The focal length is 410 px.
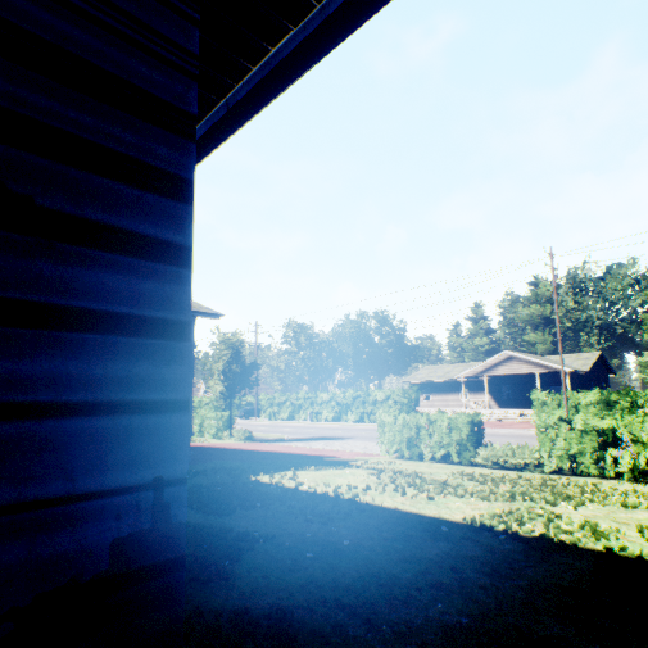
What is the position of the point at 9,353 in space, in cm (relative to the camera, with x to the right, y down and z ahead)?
(-75, 7, 101)

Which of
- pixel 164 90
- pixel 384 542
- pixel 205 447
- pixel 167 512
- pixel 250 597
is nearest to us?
pixel 167 512

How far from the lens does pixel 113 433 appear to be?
113cm

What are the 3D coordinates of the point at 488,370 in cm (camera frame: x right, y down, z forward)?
(1648, 467, 4036)

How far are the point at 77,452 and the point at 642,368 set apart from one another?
9217 cm

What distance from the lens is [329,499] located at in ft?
21.6

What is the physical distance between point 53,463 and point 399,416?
52.3 feet

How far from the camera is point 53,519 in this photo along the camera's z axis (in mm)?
1008

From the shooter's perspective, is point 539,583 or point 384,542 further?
point 384,542

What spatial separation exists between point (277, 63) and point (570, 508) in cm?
675

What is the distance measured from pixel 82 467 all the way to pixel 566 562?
179 inches

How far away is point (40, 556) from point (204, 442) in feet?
76.5

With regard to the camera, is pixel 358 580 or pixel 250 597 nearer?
pixel 250 597

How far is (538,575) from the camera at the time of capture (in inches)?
142

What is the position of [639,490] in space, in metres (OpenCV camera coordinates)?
(7.43, 3.93, 9.20)

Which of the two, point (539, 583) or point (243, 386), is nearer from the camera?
point (539, 583)

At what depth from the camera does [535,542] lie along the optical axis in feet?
14.5

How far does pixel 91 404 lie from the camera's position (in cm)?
111

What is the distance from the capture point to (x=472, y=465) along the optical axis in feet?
46.5

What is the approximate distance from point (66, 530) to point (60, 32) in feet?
4.37

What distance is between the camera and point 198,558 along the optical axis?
14.1ft

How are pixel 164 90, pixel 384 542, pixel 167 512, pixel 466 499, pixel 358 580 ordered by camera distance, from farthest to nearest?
pixel 466 499, pixel 384 542, pixel 358 580, pixel 164 90, pixel 167 512

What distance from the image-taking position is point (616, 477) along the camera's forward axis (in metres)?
11.3
